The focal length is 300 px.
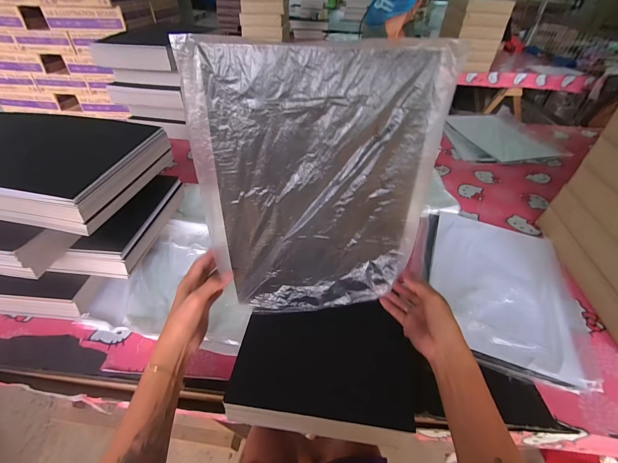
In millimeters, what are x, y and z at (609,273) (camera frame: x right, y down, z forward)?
(587, 82, 588)

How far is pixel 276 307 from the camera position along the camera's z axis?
48.2 centimetres

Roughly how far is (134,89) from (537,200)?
1418 mm

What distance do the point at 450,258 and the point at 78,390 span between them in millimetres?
749

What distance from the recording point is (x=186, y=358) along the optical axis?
0.408 m

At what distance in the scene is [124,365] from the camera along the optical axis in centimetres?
48.9

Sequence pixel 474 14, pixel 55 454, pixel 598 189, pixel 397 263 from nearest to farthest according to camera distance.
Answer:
pixel 397 263, pixel 598 189, pixel 55 454, pixel 474 14

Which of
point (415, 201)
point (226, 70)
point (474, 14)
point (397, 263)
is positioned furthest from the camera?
point (474, 14)

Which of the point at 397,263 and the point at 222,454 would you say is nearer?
the point at 397,263

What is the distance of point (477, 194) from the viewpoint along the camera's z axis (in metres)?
0.910

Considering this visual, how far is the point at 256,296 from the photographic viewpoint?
0.485m

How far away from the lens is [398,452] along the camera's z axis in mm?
1142

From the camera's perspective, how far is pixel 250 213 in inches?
15.72

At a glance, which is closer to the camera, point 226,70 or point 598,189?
point 226,70

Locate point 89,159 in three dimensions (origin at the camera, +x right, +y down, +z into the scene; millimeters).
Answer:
(-685, -225, 938)

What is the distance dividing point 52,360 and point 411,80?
68.2 cm

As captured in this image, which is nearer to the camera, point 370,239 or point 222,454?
point 370,239

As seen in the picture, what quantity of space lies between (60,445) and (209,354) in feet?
3.811

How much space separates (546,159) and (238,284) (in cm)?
118.4

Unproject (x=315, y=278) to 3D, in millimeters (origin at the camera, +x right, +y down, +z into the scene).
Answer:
(10, 75, 478)

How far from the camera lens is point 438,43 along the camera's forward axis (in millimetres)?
314

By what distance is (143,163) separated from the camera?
1.800 ft

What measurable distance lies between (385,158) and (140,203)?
0.549 meters
